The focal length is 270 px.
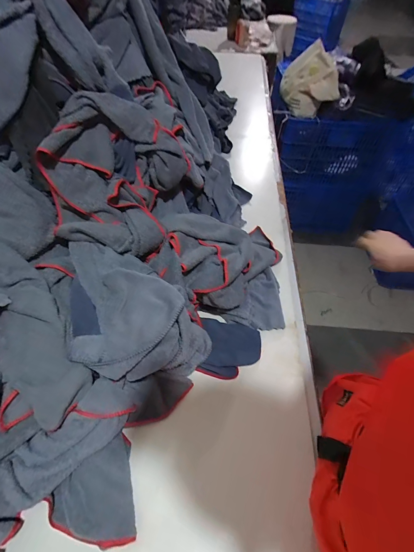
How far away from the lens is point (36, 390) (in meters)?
0.413

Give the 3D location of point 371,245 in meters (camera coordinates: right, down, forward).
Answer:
(0.338, -0.063, 0.555)

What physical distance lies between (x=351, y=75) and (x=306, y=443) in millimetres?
1375

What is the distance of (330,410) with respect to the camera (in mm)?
467

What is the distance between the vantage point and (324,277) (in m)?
1.533

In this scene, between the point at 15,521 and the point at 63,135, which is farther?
the point at 63,135

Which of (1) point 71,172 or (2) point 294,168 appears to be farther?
(2) point 294,168

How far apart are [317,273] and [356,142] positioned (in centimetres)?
67.5

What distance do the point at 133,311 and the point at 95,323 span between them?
0.275 feet

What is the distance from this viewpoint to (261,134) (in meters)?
1.103

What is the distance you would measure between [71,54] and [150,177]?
0.788ft

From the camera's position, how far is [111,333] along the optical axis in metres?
0.421

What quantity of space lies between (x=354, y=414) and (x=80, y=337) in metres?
0.435

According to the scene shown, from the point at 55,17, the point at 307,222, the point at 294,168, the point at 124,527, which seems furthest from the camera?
the point at 307,222

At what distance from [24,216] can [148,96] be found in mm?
346

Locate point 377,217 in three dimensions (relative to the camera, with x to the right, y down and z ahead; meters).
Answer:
(1.088, -0.369, 1.724)

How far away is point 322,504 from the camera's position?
0.332 m

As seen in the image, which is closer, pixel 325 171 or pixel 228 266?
pixel 228 266

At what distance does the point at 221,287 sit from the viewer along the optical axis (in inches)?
20.48

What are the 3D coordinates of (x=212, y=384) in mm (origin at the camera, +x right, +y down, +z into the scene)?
(10, 206, 512)

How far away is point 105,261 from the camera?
1.626ft

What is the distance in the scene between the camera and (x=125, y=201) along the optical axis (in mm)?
538

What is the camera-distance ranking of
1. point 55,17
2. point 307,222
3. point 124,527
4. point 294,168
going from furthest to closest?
1. point 307,222
2. point 294,168
3. point 55,17
4. point 124,527
